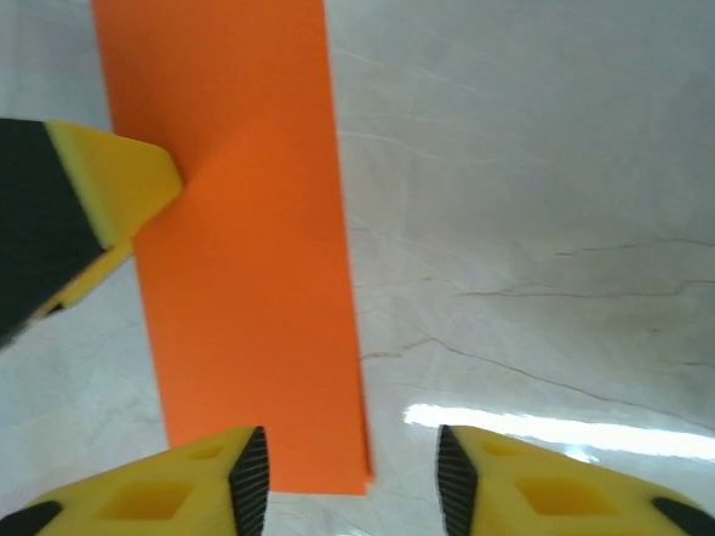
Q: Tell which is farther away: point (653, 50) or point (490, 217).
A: Point (490, 217).
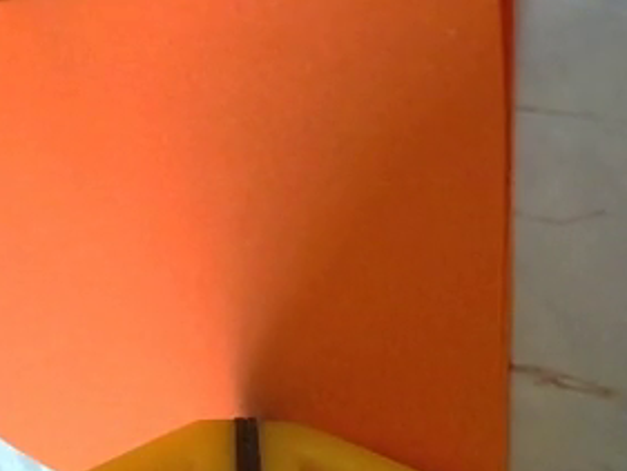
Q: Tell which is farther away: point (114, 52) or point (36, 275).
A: Point (36, 275).
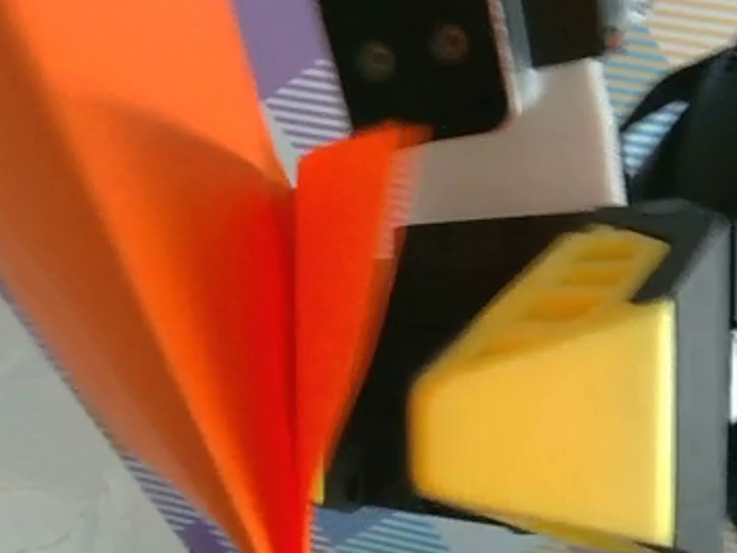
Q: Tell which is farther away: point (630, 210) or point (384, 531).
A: Point (384, 531).
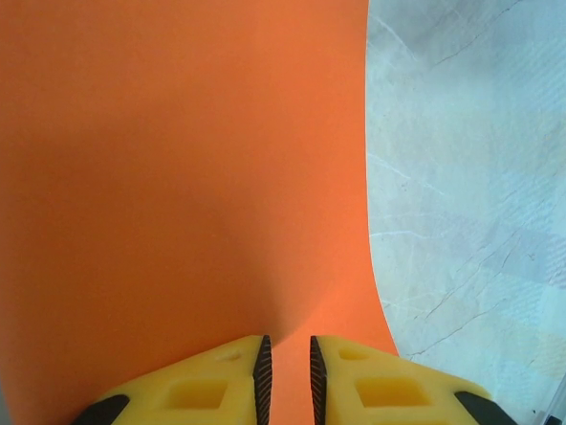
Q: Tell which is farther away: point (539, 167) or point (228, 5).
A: Point (539, 167).
